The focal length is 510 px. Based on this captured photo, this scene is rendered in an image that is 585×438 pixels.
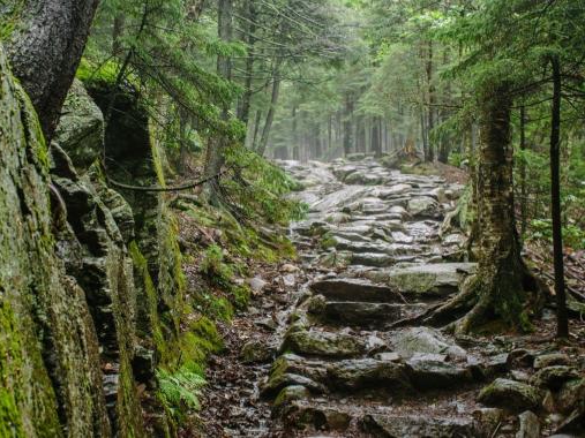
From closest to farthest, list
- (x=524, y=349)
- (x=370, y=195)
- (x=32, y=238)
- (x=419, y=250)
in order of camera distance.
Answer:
(x=32, y=238) < (x=524, y=349) < (x=419, y=250) < (x=370, y=195)

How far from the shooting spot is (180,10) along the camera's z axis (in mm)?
8109

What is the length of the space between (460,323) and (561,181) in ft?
21.7

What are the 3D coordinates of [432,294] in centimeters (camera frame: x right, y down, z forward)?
(306, 165, 1092)

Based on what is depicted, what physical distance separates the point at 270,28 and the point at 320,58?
224 centimetres

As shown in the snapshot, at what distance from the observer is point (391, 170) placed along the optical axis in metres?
33.5

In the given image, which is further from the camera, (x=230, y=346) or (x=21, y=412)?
(x=230, y=346)

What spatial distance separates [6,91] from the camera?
2841 mm

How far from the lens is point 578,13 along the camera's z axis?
6.69 m

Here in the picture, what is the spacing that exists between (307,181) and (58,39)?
27150 mm

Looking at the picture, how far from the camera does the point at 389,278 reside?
11.9 m

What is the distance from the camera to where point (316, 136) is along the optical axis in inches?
2561

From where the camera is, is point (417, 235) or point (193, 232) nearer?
point (193, 232)

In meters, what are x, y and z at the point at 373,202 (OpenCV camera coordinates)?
(3.55, -0.73, 22.02)

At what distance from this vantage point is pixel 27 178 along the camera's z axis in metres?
3.01

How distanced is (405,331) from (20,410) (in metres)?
7.96

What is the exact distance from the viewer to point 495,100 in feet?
26.1

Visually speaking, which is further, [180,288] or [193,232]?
[193,232]

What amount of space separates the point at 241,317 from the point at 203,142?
10147mm

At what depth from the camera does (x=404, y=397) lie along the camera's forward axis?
7087 millimetres

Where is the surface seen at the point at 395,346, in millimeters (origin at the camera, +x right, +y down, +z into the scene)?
(1815, 2249, 8837)

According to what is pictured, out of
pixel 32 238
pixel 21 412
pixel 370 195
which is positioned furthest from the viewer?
pixel 370 195

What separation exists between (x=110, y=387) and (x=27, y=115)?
6.60 feet
